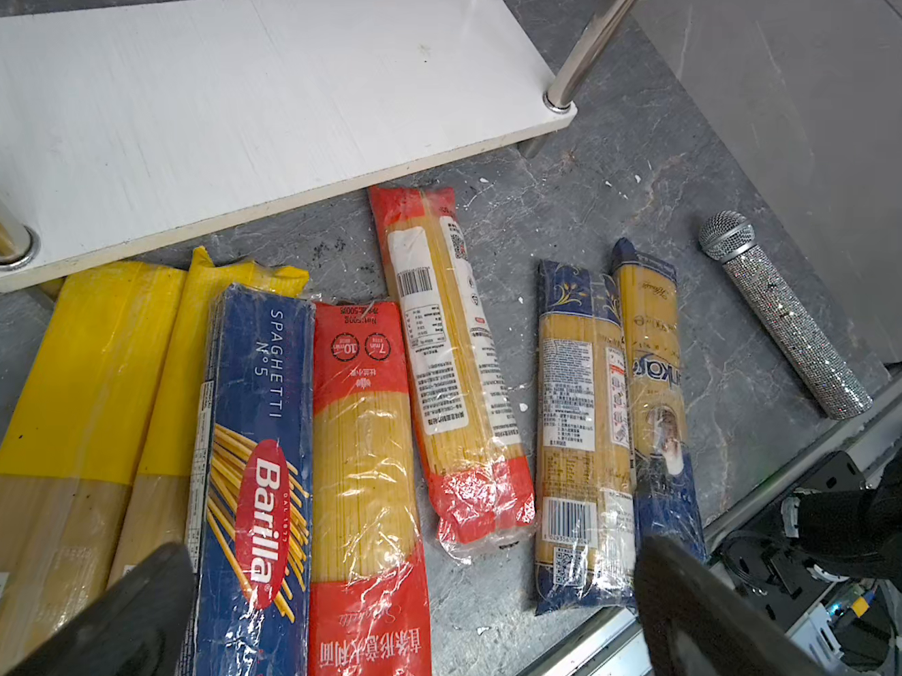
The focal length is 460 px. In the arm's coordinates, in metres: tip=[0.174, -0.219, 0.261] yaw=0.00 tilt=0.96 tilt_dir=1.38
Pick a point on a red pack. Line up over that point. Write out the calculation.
Red pack: pixel (369, 602)
Spot straight below the gripper: (321, 566)
Gap right in the picture ≈ 0.031 m
Gap up in the picture ≈ -0.020 m
Picture right, in the arm's axes = (cos(yaw), sin(yaw)) = (cos(0.00), sin(0.00)) = (1.000, 0.000)
Picture up, in the arm's axes = (-sin(yaw), cos(yaw)) = (0.000, 1.000)
Move = gap right × picture right + gap up × picture up = 0.031 × (1.000, 0.000) + (-0.020) × (0.000, 1.000) = (0.031, -0.020) m
Target = tip + move = (0.174, -0.219) + (0.031, -0.020) = (0.205, -0.239) m
Length of the move = √(0.031² + (-0.020)²) = 0.037 m
Lined up before moving (within 0.02 m)? 0.037 ≥ 0.02, so no
